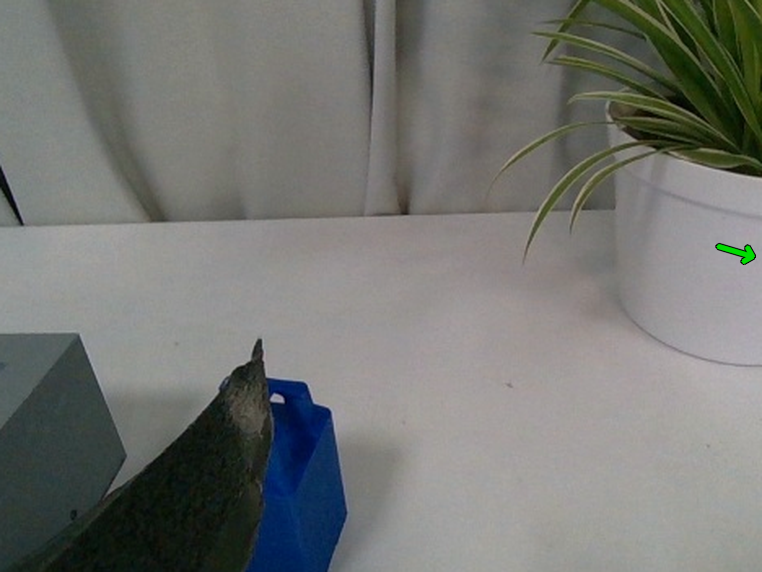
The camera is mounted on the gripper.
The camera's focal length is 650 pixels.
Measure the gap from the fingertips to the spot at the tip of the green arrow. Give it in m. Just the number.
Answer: 0.282
